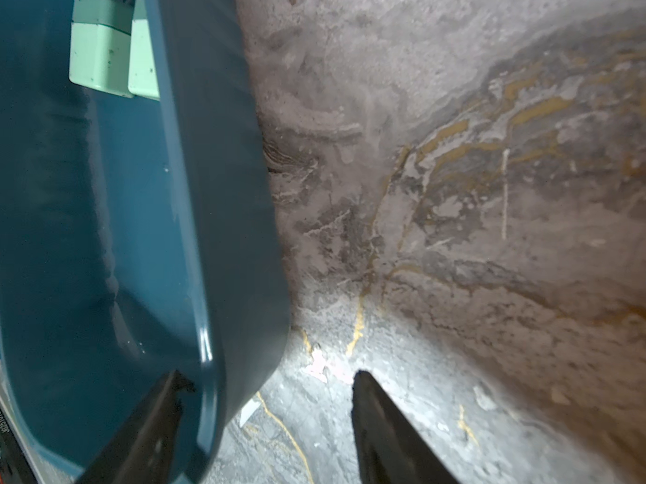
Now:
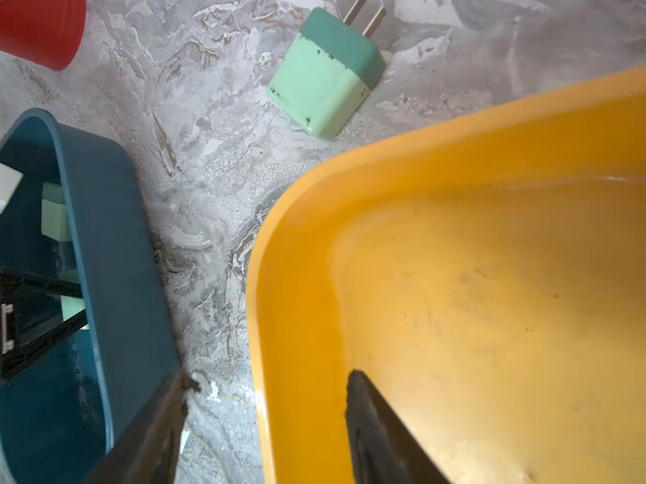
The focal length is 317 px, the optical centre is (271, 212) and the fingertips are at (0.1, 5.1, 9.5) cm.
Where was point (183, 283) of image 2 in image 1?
[287, 190]
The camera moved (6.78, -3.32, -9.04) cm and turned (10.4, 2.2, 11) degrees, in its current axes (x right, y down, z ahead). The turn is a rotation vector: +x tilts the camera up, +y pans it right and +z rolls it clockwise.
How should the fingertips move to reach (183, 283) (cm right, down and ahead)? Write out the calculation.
Match in image 1: (287, 190)
Lens distortion: small
Corrected for the turn = (287, 190) rotated by (-10.4, -2.2, -11) degrees = (276, 246)
Disparity in x = 276 − 183 = 93 px
Pixels from centre = 276 − 271 = 5 px
Depth = (focal length × move right − pixels from centre × move ahead) / disparity = (317 × 6.78 − 5 × (-9.04)) / 93 = (2149.26 − (-45.2)) / 93 = 2194.46 / 93 = 23.6 cm
Right of the camera ≈ -6.6 cm
Down from the camera ≈ 5.0 cm
Offset = (right, down, depth) − fingertips = (-6.6, 5.0, 23.6) − (0.1, 5.1, 9.5) = (-6.7, -0.1, 14.1) cm
Would closing now pinch that exact spot? no
